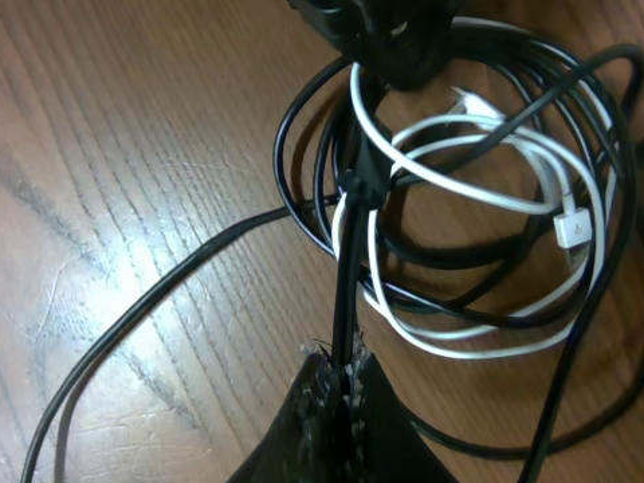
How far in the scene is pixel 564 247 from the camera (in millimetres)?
190

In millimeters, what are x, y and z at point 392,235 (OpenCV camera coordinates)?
(32, -3, 196)

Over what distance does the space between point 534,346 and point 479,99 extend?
0.364 ft

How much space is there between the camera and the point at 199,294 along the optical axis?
0.206 metres

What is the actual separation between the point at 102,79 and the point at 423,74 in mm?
149

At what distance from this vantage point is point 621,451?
0.191 meters

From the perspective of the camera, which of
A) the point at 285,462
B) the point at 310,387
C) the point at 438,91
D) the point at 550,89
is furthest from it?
the point at 438,91

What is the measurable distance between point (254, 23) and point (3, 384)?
0.212 m

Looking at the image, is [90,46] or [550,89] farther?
[90,46]

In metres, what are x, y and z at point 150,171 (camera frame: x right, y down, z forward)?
(-0.080, -0.033, 0.206)

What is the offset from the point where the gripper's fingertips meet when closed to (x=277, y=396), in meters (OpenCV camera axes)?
(-0.023, 0.038, 0.109)

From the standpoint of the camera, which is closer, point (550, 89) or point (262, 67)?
point (550, 89)

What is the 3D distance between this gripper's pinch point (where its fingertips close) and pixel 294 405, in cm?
2.1

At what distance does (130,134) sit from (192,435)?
145 mm

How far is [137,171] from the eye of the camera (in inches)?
8.12

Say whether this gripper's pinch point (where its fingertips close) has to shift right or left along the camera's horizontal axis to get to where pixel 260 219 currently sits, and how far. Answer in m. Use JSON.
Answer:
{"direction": "left", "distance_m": 0.030}

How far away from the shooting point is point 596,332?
0.623ft

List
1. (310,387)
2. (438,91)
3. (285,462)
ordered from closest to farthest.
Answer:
(285,462) → (310,387) → (438,91)

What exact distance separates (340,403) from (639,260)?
17.7 centimetres

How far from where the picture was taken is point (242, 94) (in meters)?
0.201

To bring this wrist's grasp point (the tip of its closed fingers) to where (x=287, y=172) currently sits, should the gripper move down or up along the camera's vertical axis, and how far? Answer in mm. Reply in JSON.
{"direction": "up", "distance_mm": 66}

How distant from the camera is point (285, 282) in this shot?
0.202 meters

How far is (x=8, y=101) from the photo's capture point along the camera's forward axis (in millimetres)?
211

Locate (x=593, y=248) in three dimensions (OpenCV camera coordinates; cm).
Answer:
(11.4, 0.3, 17.9)

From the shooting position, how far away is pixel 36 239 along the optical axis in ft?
0.696

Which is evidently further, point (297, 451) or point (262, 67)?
point (262, 67)

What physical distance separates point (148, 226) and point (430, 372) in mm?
147
